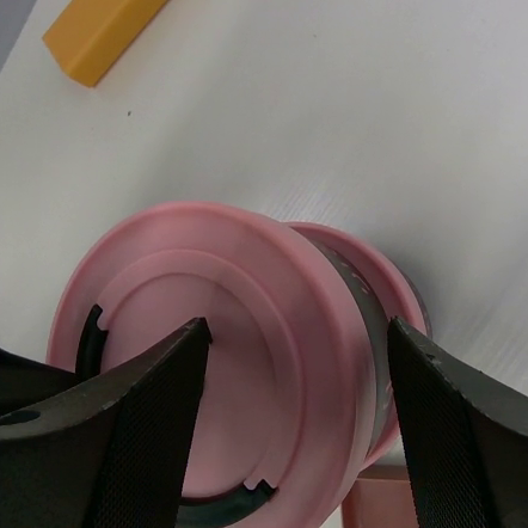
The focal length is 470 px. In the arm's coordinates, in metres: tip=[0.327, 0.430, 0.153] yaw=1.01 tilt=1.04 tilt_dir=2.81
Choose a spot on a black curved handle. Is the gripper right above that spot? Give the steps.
Black curved handle: at (219, 511)
Spot straight below the gripper: (296, 325)
Error right in the picture ≈ -0.022 m
Error up in the picture ≈ -0.057 m
Picture right, in the arm's axes = (cos(yaw), sin(yaw)) = (cos(1.01), sin(1.01)) = (0.532, 0.847)
Picture up, in the arm's axes = (-sin(yaw), cos(yaw)) = (-0.847, 0.532)
Move = error right * picture right + error up * picture up = -0.022 * (0.532, 0.847) + (-0.057) * (-0.847, 0.532) = (0.037, -0.049) m
New position = tip + move = (0.327, 0.430) + (0.037, -0.049) = (0.364, 0.381) m
Length of the move = sqrt(0.037^2 + (-0.049)^2) = 0.061 m
Lined up (within 0.02 m)? 0.061 >= 0.02, so no
